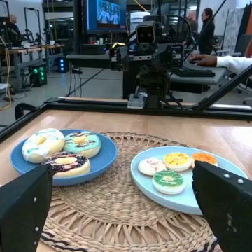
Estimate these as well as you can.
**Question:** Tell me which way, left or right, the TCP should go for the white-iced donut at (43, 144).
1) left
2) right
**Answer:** 1)

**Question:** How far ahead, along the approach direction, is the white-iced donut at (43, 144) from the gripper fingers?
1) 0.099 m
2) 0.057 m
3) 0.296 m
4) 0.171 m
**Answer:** 3)

